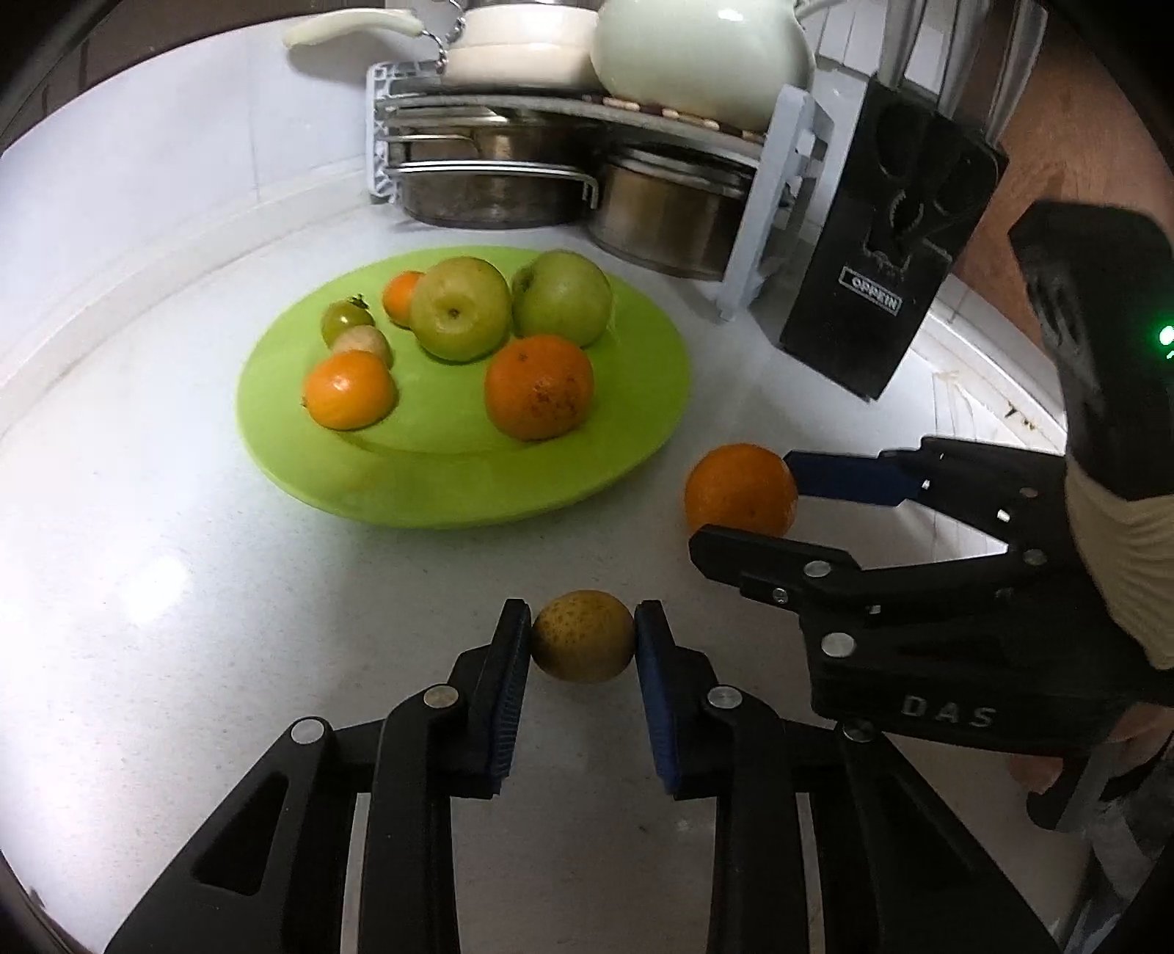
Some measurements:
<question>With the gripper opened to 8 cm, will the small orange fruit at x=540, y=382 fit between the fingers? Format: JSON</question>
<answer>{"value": true}</answer>
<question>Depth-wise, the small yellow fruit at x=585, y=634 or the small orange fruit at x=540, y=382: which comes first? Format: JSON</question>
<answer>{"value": "small yellow fruit"}</answer>
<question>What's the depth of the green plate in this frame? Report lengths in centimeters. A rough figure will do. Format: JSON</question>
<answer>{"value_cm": 16}</answer>
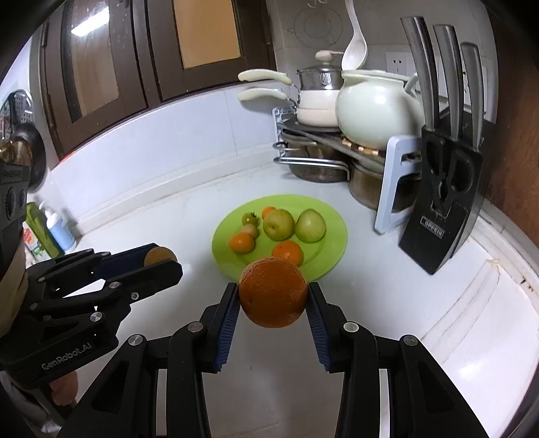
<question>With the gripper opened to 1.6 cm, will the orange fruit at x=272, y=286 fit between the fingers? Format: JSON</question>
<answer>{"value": false}</answer>
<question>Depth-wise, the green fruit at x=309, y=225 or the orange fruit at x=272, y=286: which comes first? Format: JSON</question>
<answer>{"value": "orange fruit"}</answer>
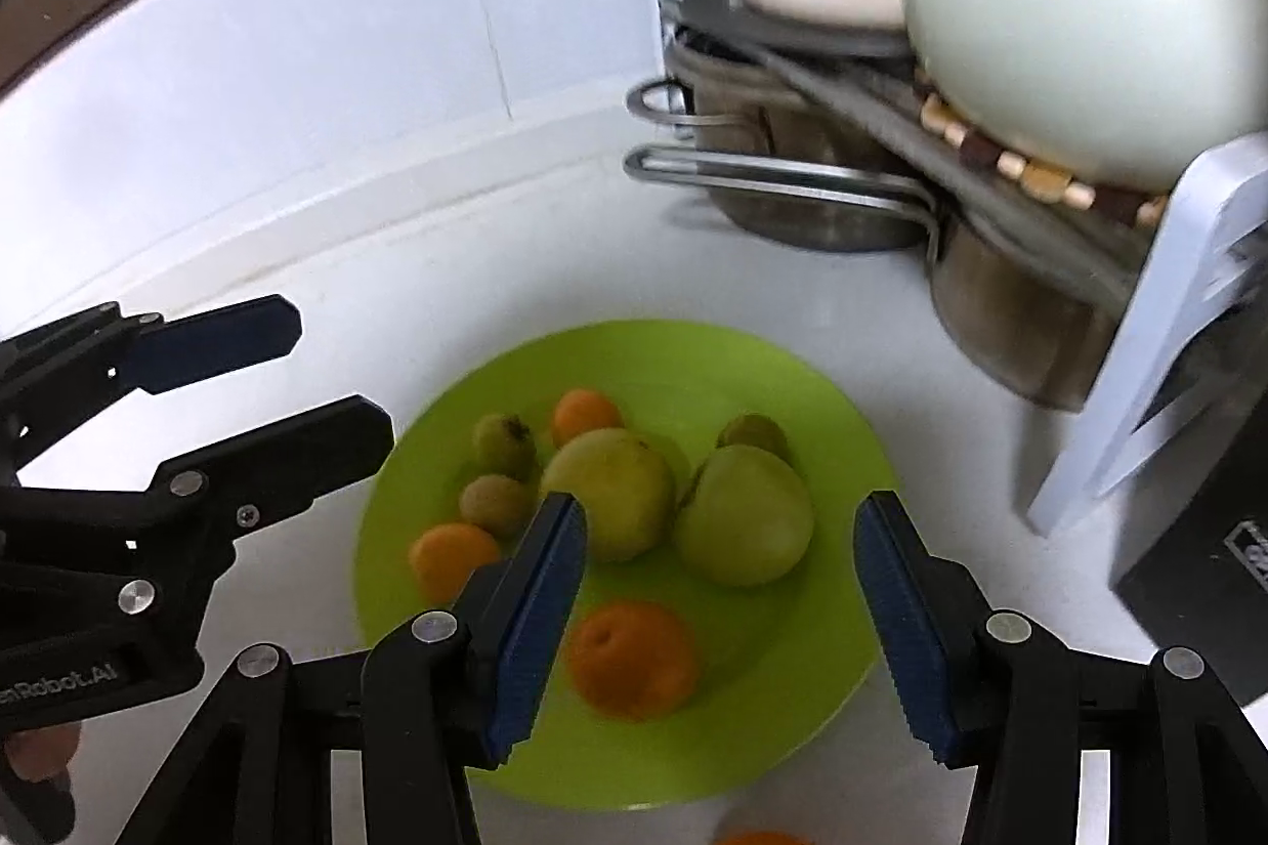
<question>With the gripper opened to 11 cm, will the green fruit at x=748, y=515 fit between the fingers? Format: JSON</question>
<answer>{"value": true}</answer>
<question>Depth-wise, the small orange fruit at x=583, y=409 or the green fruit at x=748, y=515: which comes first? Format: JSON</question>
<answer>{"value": "green fruit"}</answer>
